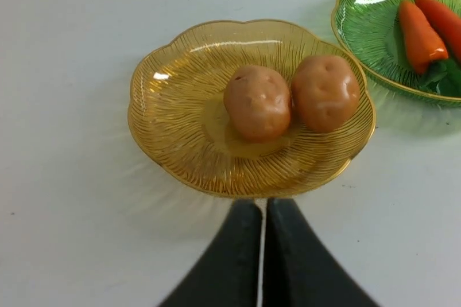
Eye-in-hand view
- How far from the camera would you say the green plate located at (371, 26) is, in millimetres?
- 653 mm.
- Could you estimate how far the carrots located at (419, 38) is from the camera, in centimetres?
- 59.9 cm.
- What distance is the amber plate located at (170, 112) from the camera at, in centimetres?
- 53.7 cm.
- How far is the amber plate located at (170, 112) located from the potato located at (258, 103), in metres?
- 0.107 m.
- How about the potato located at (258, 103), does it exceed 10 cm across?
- No.
